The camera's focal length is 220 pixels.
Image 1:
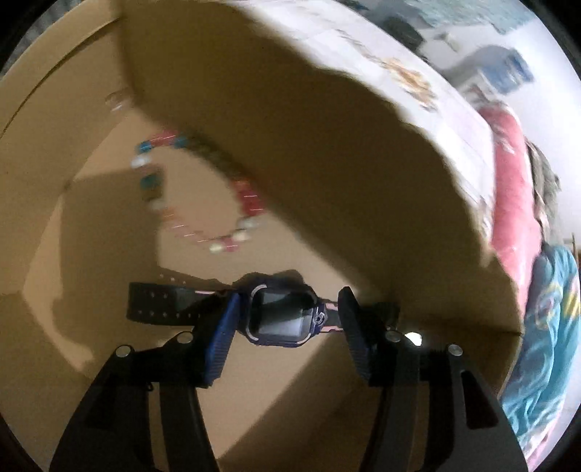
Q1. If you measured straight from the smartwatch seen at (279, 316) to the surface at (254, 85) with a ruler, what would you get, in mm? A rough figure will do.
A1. 112 millimetres

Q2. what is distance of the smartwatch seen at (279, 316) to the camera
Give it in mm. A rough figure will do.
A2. 120 millimetres

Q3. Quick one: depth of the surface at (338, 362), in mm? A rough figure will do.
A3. 148 millimetres

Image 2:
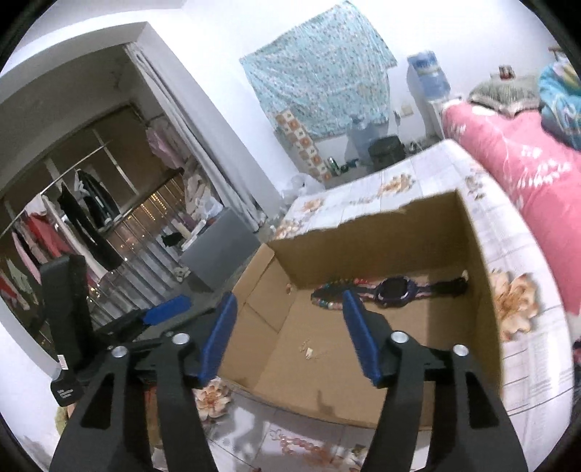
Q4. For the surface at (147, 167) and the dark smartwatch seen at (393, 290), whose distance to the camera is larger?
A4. the surface at (147, 167)

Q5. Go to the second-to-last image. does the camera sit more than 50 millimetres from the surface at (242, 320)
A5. yes

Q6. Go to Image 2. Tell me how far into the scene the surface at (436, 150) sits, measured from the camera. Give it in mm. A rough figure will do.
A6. 469 millimetres

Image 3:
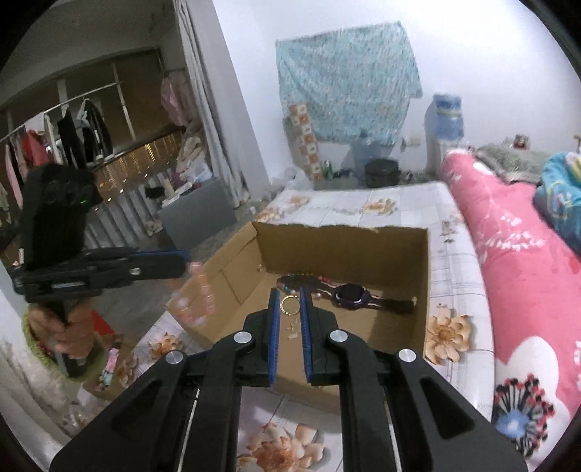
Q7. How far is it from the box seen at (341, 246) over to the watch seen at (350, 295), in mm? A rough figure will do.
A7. 76 millimetres

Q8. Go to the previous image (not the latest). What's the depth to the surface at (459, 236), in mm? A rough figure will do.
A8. 211 millimetres

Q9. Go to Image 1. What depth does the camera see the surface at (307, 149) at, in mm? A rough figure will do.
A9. 80 millimetres

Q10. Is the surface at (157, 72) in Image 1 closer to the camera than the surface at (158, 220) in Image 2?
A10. yes

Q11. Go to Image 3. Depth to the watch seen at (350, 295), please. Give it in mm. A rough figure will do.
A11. 324 millimetres

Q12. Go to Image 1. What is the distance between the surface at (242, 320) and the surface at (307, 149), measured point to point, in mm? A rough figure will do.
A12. 95 millimetres

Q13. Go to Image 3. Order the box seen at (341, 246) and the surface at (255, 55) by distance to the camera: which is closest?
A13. the box seen at (341, 246)

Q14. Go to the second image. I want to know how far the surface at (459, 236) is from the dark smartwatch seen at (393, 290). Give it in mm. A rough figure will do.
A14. 112 millimetres

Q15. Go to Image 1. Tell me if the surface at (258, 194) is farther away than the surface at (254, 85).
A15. yes

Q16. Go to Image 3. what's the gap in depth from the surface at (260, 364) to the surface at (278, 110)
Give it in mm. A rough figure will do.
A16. 1862 millimetres

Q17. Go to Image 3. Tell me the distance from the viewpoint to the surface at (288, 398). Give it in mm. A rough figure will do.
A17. 228 millimetres

